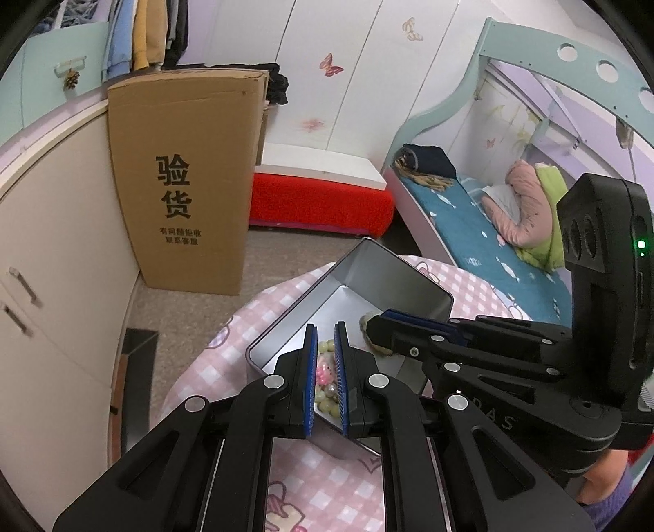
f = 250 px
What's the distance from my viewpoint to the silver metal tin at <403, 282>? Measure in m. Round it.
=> 0.22 meters
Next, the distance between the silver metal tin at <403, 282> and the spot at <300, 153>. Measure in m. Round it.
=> 1.20 meters
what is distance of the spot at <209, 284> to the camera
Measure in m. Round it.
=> 0.97 meters
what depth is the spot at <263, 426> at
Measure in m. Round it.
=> 0.06 meters
